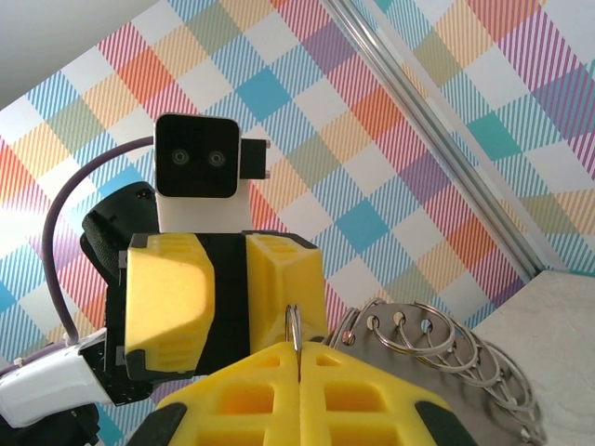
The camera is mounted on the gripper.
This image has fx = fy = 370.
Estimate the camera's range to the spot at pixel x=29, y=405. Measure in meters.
0.350m.
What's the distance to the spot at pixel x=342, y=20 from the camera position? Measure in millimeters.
778mm.
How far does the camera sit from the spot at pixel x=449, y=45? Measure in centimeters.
60.6cm.
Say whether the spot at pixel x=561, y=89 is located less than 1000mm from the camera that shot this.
Yes.
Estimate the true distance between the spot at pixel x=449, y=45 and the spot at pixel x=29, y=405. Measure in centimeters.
74.7cm.
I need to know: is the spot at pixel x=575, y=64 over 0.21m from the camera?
Yes.
